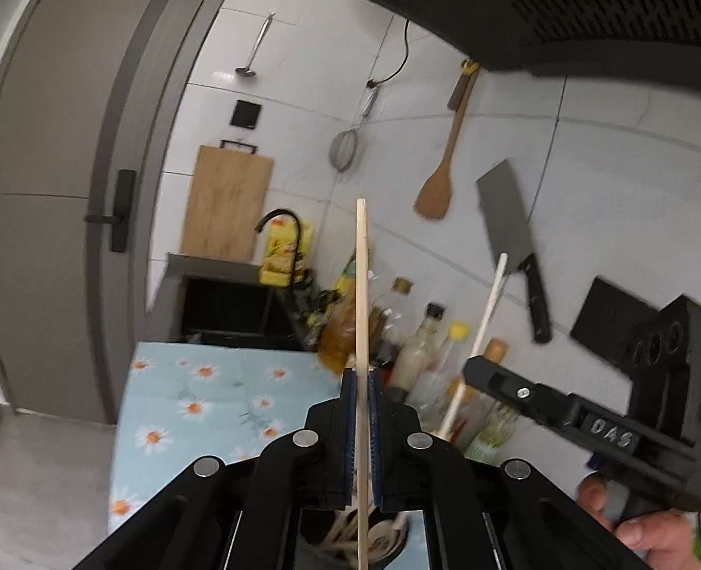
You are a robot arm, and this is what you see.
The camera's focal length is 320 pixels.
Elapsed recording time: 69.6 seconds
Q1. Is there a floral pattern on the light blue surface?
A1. Yes, there is.

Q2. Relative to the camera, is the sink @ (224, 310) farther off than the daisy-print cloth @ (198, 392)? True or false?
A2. True

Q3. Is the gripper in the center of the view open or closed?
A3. The gripper is closed, with its jaws pinched together.

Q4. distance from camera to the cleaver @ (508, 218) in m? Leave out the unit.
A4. 0.437

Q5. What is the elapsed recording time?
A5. The elapsed recording time is 69.6 seconds.

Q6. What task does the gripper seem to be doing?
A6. It seems to be moving a thin stick, like a chopstick, to or from a dark container.

